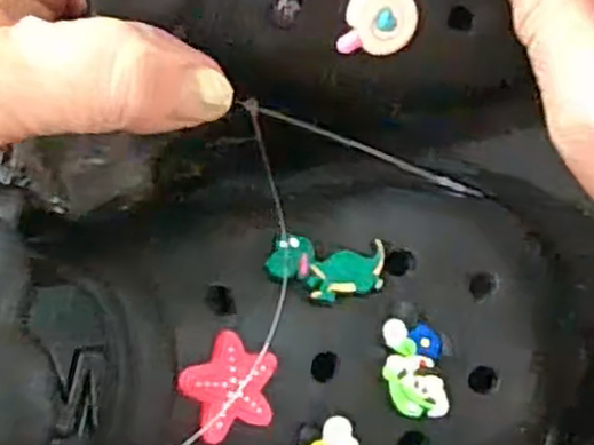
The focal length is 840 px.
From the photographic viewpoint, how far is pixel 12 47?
170mm

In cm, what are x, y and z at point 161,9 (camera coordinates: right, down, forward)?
(-3.1, -5.0, 19.3)

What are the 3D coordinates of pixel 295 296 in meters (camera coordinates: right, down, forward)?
(0.000, 0.018, 0.210)

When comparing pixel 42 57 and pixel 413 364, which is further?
pixel 413 364

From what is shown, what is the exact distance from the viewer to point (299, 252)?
8.38 inches

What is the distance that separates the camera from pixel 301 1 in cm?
21.4

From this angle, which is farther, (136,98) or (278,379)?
(278,379)

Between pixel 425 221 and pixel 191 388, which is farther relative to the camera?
pixel 425 221

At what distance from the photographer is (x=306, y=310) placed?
0.21 metres

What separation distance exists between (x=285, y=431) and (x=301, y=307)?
3.0 centimetres

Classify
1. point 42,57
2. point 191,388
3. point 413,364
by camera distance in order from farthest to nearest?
point 413,364, point 191,388, point 42,57

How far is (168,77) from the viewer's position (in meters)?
0.18

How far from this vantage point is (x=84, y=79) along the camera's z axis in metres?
0.17

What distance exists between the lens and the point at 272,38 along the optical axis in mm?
214

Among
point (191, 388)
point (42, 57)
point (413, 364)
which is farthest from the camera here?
point (413, 364)

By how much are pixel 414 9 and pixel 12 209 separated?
0.12 m

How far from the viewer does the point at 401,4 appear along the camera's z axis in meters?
0.22

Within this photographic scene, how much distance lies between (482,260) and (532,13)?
6.5 cm

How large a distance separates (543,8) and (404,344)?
3.51 inches

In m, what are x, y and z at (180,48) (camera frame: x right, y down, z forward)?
(-0.026, -0.039, 0.185)

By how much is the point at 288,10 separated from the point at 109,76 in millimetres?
59

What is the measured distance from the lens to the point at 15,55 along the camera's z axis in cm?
16.9

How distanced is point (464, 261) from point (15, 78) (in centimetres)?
12.2
